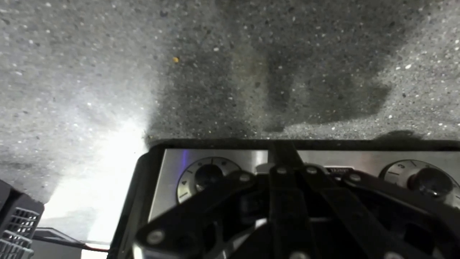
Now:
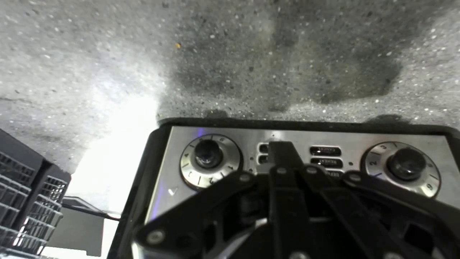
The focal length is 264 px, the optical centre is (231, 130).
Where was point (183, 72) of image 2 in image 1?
[180, 89]
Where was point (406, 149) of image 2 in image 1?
[428, 168]
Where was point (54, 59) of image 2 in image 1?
[27, 76]
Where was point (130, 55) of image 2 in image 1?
[120, 71]
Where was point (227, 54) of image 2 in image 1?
[232, 69]
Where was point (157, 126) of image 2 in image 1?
[147, 149]
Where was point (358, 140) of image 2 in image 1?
[372, 159]
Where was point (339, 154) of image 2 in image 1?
hidden
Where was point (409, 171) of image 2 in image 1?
[434, 193]
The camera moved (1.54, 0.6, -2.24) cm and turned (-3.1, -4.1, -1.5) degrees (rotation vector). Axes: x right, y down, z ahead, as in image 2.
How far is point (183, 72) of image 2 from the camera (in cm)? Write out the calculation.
In image 1: (180, 89)
Lens distortion: small
With the camera's turn undone = (180, 89) rotated by (3.1, 4.1, 1.5) degrees = (200, 74)
Disparity in x = 200 - 183 = 17 px
Pixels from centre = 200 - 231 = -31 px
Depth = (focal length · move right - pixels from centre · move ahead) / disparity = (264 · 1.54 - (-31) · (-2.24)) / 17 = (406.56 - 69.44) / 17 = 337.12 / 17 = 19.8 cm
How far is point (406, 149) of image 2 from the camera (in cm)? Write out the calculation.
In image 1: (428, 168)
Lens distortion: small
With the camera's turn undone = (428, 168) rotated by (3.1, 4.1, 1.5) degrees = (457, 161)
Disparity in x = 457 - 406 = 51 px
Pixels from centre = 457 - 231 = 226 px
Depth = (focal length · move right - pixels from centre · move ahead) / disparity = (264 · 1.54 - 226 · (-2.24)) / 51 = (406.56 - (-506.24)) / 51 = 912.8 / 51 = 17.9 cm
